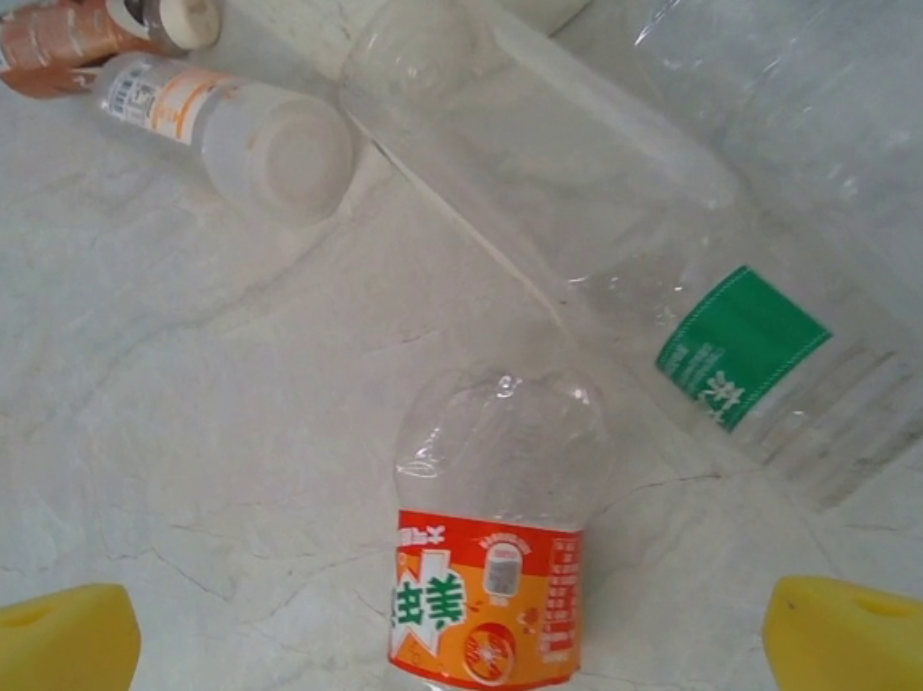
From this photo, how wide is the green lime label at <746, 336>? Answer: 33 mm
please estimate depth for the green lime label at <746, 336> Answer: 151 mm
